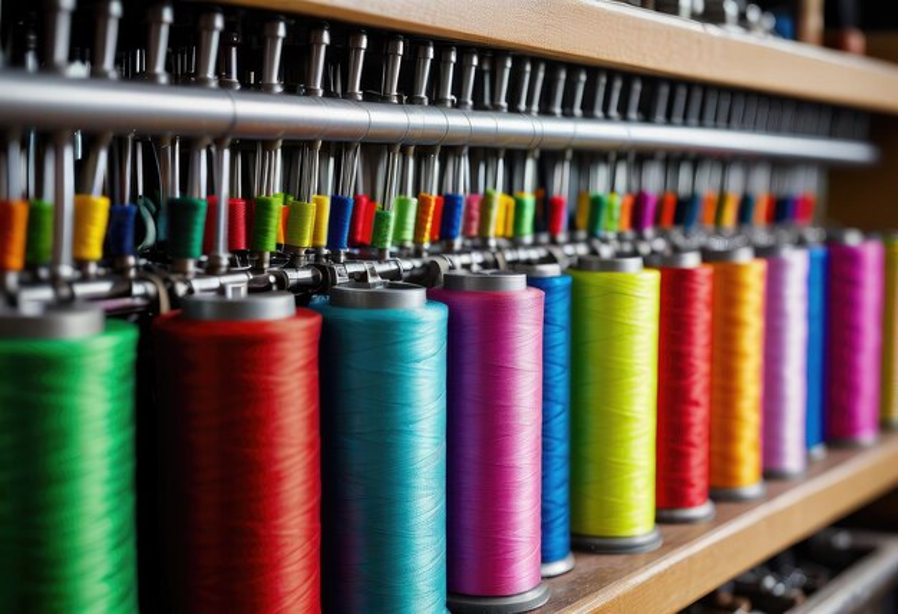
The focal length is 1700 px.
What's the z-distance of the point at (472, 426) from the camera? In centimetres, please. Approx. 88.3 cm.
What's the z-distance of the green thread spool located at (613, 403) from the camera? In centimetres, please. Approx. 98.1 cm.
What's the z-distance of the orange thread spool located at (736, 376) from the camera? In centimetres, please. Approx. 109.7 cm.
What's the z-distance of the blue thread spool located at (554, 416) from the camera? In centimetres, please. Approx. 94.3 cm.
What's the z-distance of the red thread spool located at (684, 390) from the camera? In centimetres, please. Approx. 103.9 cm.
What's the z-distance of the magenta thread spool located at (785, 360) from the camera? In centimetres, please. Approx. 115.5 cm.
